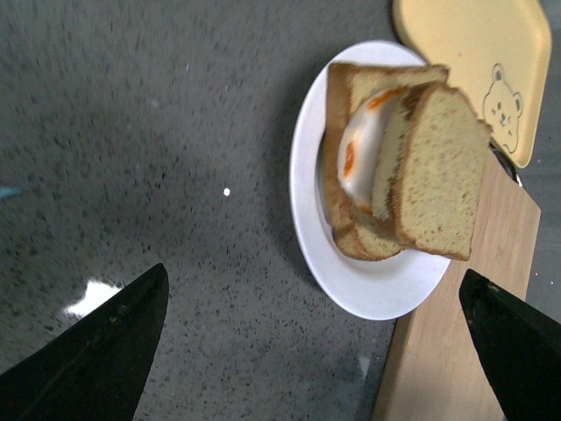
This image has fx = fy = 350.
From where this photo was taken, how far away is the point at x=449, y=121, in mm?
221
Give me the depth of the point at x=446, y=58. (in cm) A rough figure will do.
35
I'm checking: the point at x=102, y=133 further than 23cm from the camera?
No
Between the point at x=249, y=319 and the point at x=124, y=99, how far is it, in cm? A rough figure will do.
15
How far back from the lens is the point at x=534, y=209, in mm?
463
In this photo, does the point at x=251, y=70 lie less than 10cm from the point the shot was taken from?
No
